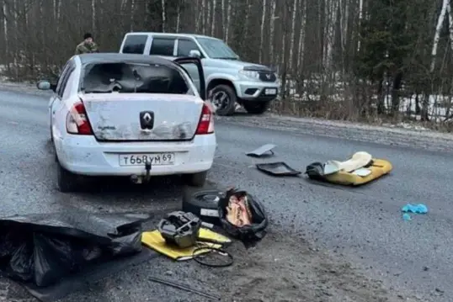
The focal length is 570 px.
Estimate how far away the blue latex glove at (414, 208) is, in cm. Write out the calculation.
Opposite edges: (401, 208), (427, 208)
Physical size ≈ 29.5 cm
Size in pixels = 427 - 401 = 26 px
Depth = focal length · physical size / size in pixels = 570 · 29.5 / 26 = 646.7 cm
